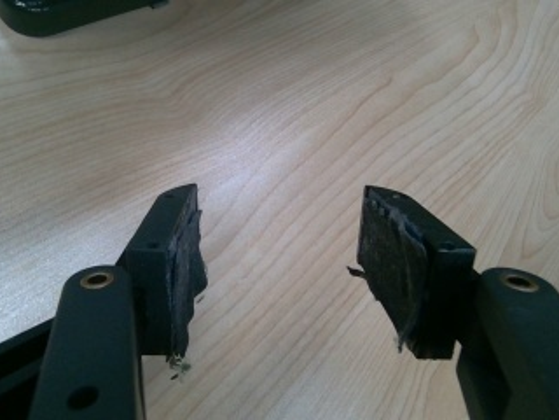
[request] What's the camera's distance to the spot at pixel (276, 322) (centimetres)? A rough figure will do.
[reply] 15 centimetres
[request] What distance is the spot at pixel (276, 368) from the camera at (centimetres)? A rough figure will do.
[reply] 14 centimetres
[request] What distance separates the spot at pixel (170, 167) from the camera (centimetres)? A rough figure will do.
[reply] 15 centimetres
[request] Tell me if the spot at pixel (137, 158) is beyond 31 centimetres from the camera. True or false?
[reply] false
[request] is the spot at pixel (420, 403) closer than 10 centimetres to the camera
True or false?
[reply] false
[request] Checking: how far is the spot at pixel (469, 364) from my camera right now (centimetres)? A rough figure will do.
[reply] 8 centimetres
